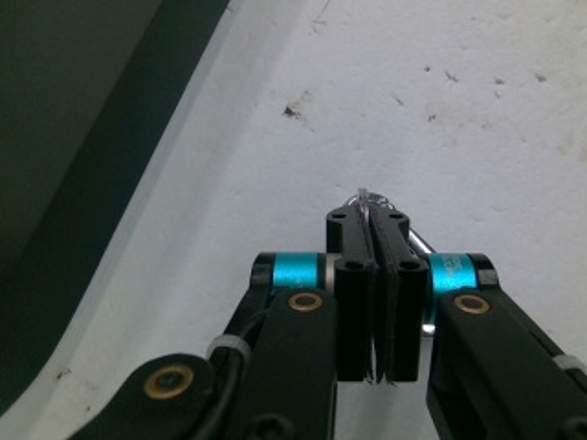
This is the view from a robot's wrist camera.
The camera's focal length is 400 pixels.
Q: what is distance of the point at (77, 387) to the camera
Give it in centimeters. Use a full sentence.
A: The image puts the point at (77, 387) at a depth of 13.0 cm.
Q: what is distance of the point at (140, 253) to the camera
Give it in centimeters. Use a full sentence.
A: The image puts the point at (140, 253) at a depth of 14.0 cm.
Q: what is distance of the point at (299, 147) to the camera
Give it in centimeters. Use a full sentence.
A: The image puts the point at (299, 147) at a depth of 14.0 cm.
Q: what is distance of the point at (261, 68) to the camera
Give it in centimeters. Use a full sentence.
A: The image puts the point at (261, 68) at a depth of 15.4 cm.
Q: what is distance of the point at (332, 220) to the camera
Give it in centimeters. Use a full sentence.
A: The image puts the point at (332, 220) at a depth of 9.8 cm.
